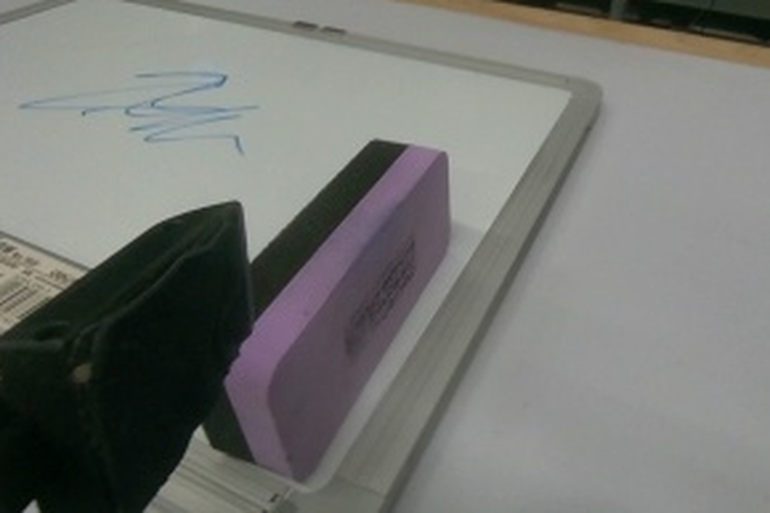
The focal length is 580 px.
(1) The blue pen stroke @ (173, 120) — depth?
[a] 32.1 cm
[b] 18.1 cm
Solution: [a] 32.1 cm
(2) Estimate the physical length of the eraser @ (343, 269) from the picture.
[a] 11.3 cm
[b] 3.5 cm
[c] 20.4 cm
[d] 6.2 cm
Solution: [a] 11.3 cm
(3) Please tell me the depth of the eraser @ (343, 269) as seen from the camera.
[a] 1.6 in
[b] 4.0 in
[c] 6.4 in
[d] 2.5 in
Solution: [c] 6.4 in
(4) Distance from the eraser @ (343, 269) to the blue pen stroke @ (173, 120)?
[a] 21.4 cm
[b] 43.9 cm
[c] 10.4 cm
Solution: [a] 21.4 cm
